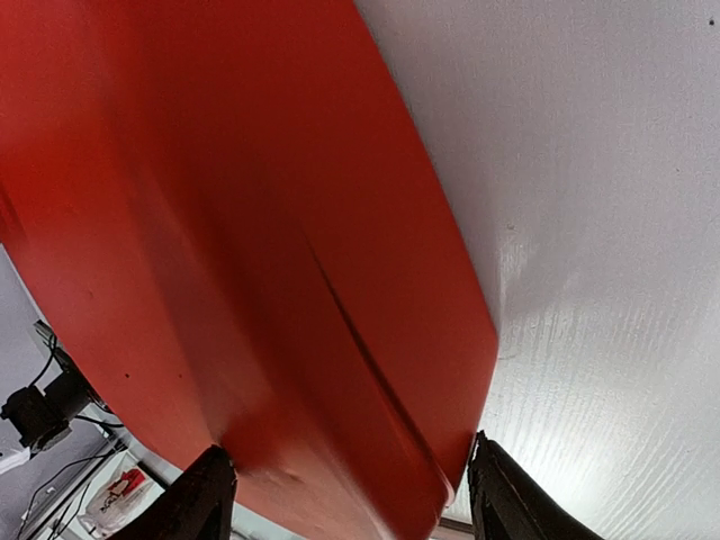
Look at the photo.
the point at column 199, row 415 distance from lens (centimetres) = 8.6
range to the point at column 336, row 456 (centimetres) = 6.8
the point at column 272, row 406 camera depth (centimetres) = 6.6
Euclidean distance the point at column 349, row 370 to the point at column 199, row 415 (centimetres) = 4.5
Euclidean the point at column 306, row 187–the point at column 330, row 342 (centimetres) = 2.7
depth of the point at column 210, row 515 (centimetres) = 7.6
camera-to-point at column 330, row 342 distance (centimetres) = 6.5
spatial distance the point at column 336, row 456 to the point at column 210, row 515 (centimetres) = 4.0
